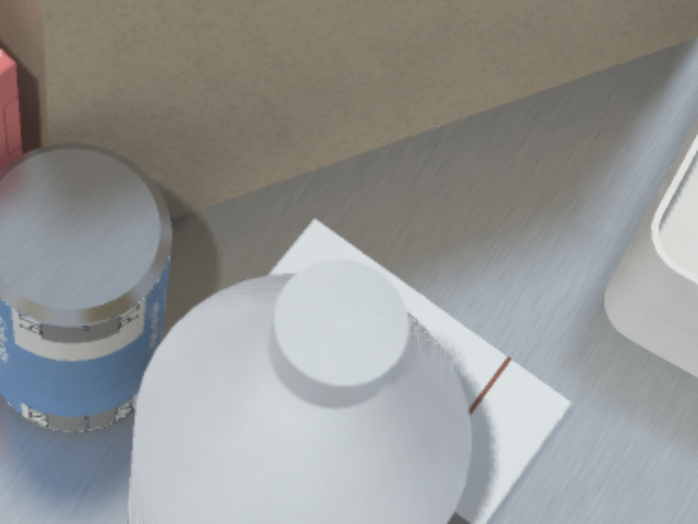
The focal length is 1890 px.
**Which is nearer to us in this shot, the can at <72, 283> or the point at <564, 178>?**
The can at <72, 283>.

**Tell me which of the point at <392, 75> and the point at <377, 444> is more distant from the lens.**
The point at <392, 75>.

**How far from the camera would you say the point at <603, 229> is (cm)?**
~78.3 cm.

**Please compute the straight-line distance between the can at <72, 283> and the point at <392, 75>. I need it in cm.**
~17.2 cm.

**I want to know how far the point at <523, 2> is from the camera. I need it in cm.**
~71.4 cm.

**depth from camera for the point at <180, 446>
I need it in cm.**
~46.4 cm.

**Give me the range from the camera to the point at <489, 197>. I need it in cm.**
~78.2 cm.

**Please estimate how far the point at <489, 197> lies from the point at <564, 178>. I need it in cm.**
~3.4 cm.

